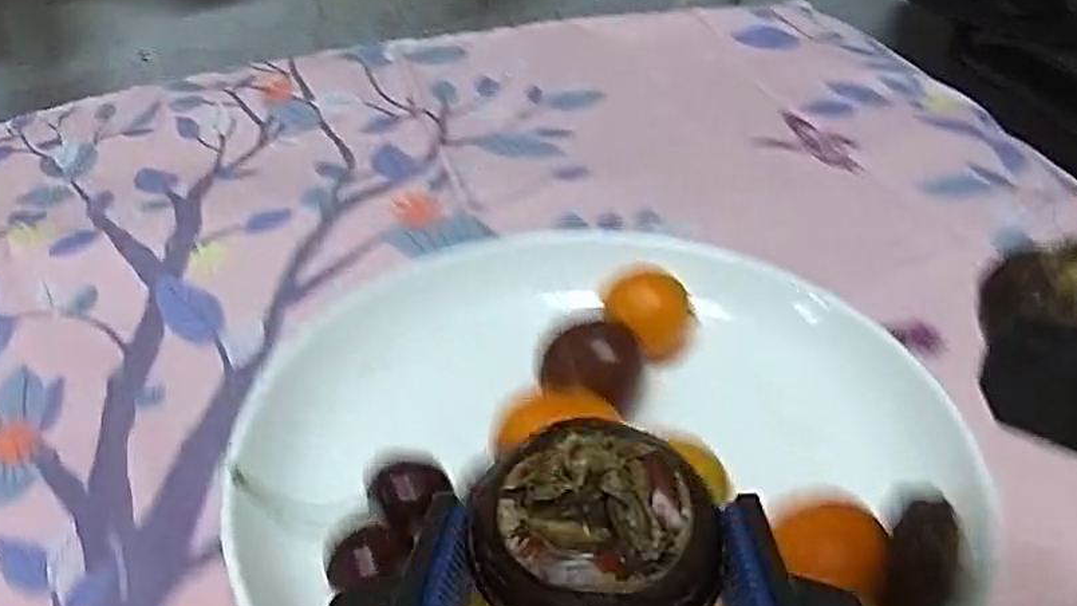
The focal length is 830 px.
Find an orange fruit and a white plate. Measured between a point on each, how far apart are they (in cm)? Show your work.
Orange fruit: pixel (653, 302), depth ≈ 32.3 cm
White plate: pixel (801, 393), depth ≈ 32.6 cm
Difference in the image plane ≈ 7.1 cm
Depth difference = 32.6 - 32.3 = 0.3 cm
Distance = sqrt(difference in the image plane^2 + depth difference^2) = sqrt(7.1^2 + 0.3^2) = 7.1 cm
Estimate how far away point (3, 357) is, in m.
0.311
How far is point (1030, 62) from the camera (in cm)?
106.3
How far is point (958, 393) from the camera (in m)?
0.333
